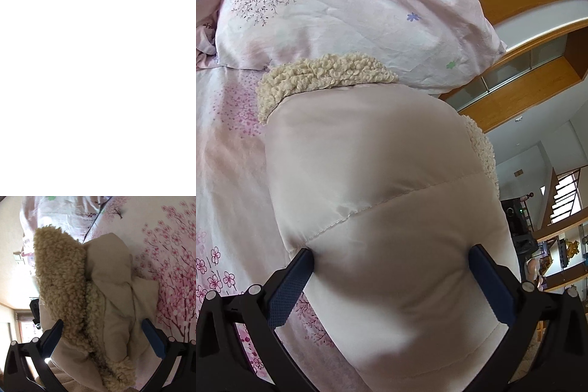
- How far do you reckon the jacket at (116, 289) is from the surface at (146, 254)? Round it.
- 7 cm
- Any idea how far the surface at (74, 339) is from the surface at (74, 317)? Round it.
- 3 cm
- the depth at the jacket at (116, 289)? Round it.
- 11 cm
- I want to know how far the surface at (70, 335) is from the surface at (124, 306). Round it.
- 8 cm
- Find the distance between the surface at (68, 306) and the camera. Round it.
- 11 cm
- What is the true 3D distance from the surface at (60, 266) to the surface at (68, 306)? Round it.
- 5 cm
- Along the viewing direction, how far away is the surface at (124, 306)? Round it.
- 10 cm
